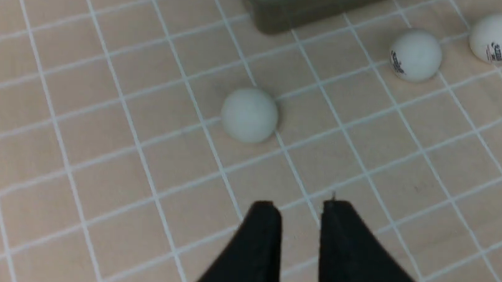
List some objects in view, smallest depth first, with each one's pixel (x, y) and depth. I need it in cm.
- white ball: [249, 115]; 38.4 cm
- white ball: [415, 56]; 41.7 cm

